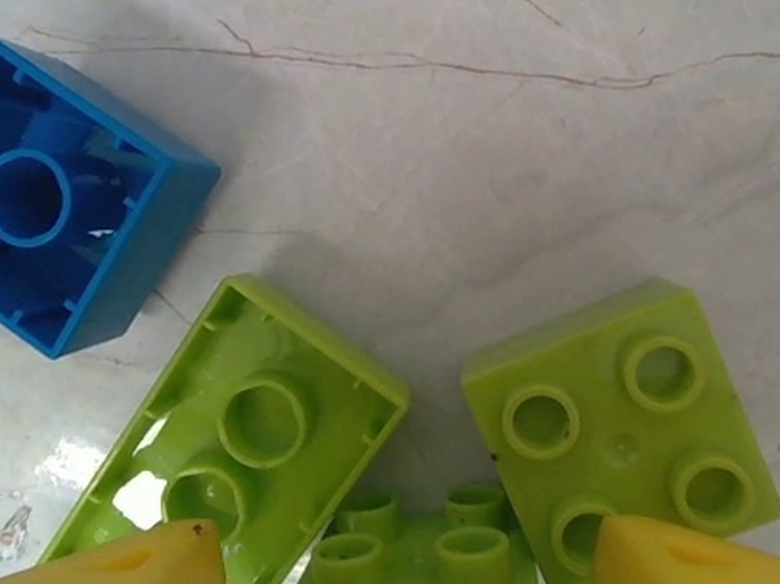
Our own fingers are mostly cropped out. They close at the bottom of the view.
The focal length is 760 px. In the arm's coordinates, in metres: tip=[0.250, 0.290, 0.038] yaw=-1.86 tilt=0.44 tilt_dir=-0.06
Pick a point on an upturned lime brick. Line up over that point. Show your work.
Upturned lime brick: pixel (242, 454)
Going straight down, the gripper lands at: (408, 555)
Offset right in the picture ≈ -0.024 m
Offset up in the picture ≈ 0.008 m
Picture right, in the arm's axes = (cos(yaw), sin(yaw)) = (cos(-1.86), sin(-1.86)) = (-0.285, -0.958)
Picture up, in the arm's axes = (-sin(yaw), cos(yaw)) = (0.958, -0.285)
Move = offset right × picture right + offset up × picture up = -0.024 × (-0.285, -0.958) + 0.008 × (0.958, -0.285) = (0.015, 0.021) m
New position = tip + move = (0.250, 0.290) + (0.015, 0.021) = (0.265, 0.311) m
Distance to move = √(0.015² + 0.021²) = 0.026 m
Lined up before moving (within 0.02 m)? 0.026 ≥ 0.02, so no
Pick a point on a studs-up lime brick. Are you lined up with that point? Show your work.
Studs-up lime brick: pixel (625, 429)
Going straight down, the gripper lands at: (408, 555)
Offset right in the picture ≈ 0.028 m
Offset up in the picture ≈ 0.015 m
Picture right, in the arm's axes = (cos(yaw), sin(yaw)) = (cos(-1.86), sin(-1.86)) = (-0.285, -0.958)
Picture up, in the arm's axes = (-sin(yaw), cos(yaw)) = (0.958, -0.285)
Move = offset right × picture right + offset up × picture up = 0.028 × (-0.285, -0.958) + 0.015 × (0.958, -0.285) = (0.006, -0.031) m
New position = tip + move = (0.250, 0.290) + (0.006, -0.031) = (0.256, 0.259) m
Distance to move = √(0.006² + (-0.031)²) = 0.032 m
Lined up (within 0.02 m)? 0.032 ≥ 0.02, so no
